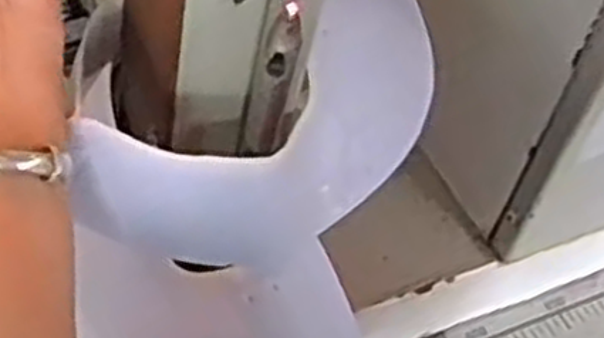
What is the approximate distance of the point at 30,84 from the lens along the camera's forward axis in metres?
0.26

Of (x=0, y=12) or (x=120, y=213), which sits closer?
(x=0, y=12)

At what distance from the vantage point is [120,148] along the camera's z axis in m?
0.30

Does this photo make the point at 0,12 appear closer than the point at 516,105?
Yes

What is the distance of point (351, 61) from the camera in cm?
38.2

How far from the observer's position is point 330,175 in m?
0.37

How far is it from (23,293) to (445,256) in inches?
11.01

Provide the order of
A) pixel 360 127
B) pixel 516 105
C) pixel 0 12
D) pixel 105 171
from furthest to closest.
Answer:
pixel 516 105 → pixel 360 127 → pixel 105 171 → pixel 0 12

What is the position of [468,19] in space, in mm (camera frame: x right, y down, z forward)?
(73, -66, 459)

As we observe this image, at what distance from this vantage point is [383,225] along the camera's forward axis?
19.53 inches

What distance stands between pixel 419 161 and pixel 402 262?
2.38 inches

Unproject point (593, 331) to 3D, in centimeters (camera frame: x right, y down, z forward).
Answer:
(15.3, 8.6, 54.5)

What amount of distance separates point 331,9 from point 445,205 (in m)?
0.16

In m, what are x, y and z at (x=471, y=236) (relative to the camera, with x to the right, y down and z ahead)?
(0.082, 0.033, 0.500)

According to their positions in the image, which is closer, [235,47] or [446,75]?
[235,47]

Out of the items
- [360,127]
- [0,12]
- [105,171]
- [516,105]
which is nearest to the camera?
[0,12]

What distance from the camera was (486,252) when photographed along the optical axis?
0.50m

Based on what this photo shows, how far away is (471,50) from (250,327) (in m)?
0.17

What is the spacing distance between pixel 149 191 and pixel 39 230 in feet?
0.20

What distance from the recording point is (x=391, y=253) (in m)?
0.49

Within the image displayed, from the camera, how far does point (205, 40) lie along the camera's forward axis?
0.30 m

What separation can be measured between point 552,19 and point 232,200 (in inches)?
6.50

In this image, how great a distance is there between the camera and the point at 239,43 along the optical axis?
30.3 cm
